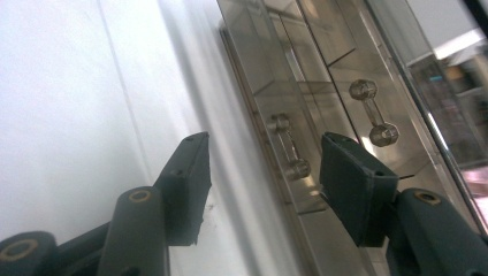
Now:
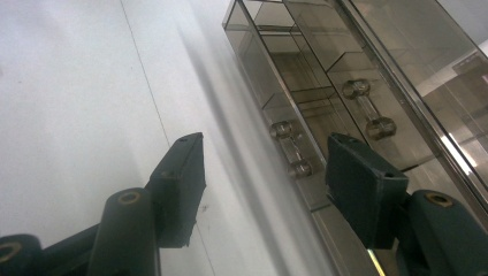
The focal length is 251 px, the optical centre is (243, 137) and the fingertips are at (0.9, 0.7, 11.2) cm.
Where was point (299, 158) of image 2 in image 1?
[296, 156]
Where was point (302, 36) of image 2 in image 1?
[305, 21]
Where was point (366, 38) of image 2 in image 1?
[386, 36]
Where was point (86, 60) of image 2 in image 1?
out of view
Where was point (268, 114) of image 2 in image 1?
[262, 102]
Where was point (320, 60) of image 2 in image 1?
[322, 51]
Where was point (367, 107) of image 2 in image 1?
[374, 111]
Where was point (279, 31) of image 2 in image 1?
[273, 13]
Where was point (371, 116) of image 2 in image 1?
[377, 121]
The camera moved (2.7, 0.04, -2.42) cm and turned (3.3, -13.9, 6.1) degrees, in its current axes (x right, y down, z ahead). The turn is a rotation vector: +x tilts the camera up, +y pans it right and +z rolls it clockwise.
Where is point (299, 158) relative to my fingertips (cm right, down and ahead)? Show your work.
In image 1: (296, 156)
Lens distortion: small
Without the rotation = (296, 156) rotated by (-3.3, 13.9, -6.1) degrees = (368, 163)
Shift in x = 368 - 299 = 69 px
Pixels from centre = 368 - 243 = 125 px
Depth = (focal length * move right - pixels from centre * move ahead) / shift = (251 * 2.7 - 125 * (-2.42)) / 69 = (677.7 - (-302.5)) / 69 = 980.2 / 69 = 14.2 cm
Right of the camera = (x - centre x) * depth / focal length = (299 - 243) * 14.2 / 251 = 3.2 cm
Down from the camera = (y - centre y) * depth / focal length = (158 - 137) * 14.2 / 251 = 1.2 cm
Offset = (right, down, depth) - fingertips = (3.2, 1.2, 14.2) - (0.9, 0.7, 11.2) = (2.3, 0.5, 3.0) cm
Between the fingers? no
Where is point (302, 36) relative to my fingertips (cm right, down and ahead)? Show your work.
In image 1: (305, 21)
Lens distortion: small
Without the rotation = (305, 21) rotated by (-3.3, 13.9, -6.1) degrees = (359, 19)
Shift in x = 359 - 302 = 57 px
Pixels from centre = 359 - 243 = 116 px
Depth = (focal length * move right - pixels from centre * move ahead) / shift = (251 * 2.7 - 116 * (-2.42)) / 57 = (677.7 - (-280.72)) / 57 = 958.42 / 57 = 16.8 cm
Right of the camera = (x - centre x) * depth / focal length = (302 - 243) * 16.8 / 251 = 3.9 cm
Down from the camera = (y - centre y) * depth / focal length = (36 - 137) * 16.8 / 251 = -6.8 cm
Offset = (right, down, depth) - fingertips = (3.9, -6.8, 16.8) - (0.9, 0.7, 11.2) = (3.0, -7.5, 5.6) cm
Between the fingers? no
